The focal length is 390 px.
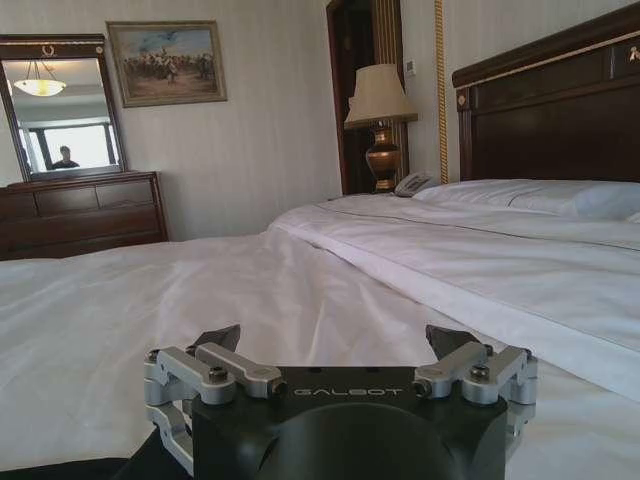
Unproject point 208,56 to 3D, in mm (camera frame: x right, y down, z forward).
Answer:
(-855, -1493, 3120)

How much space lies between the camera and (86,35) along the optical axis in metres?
2.783

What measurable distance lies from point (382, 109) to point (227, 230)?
179.6 cm

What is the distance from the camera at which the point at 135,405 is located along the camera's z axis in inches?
16.57

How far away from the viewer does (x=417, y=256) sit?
25.67 inches

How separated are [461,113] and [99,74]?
2.579 meters

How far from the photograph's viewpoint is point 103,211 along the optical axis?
2655 mm

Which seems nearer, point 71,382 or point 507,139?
point 71,382

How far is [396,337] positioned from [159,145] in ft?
10.104

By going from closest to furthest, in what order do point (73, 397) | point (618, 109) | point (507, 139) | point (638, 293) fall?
point (638, 293) < point (73, 397) < point (618, 109) < point (507, 139)

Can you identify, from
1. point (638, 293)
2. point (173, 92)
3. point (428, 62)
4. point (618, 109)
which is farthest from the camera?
point (173, 92)

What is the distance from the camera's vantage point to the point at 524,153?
1.605 m

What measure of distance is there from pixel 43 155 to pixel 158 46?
3.889 feet

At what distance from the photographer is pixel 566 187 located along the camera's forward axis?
1185 millimetres

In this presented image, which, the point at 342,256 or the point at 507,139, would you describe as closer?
the point at 342,256

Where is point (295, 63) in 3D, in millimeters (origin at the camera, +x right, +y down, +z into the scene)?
(-169, -1539, 3349)

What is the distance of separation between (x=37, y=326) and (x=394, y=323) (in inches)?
23.37

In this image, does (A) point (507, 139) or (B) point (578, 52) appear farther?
(A) point (507, 139)

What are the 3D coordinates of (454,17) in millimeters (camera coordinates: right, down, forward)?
(685, -1108, 1909)

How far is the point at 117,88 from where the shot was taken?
2955mm

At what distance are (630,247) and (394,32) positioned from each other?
229.4 centimetres

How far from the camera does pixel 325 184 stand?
11.838ft

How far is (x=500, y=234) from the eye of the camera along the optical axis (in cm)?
66.7
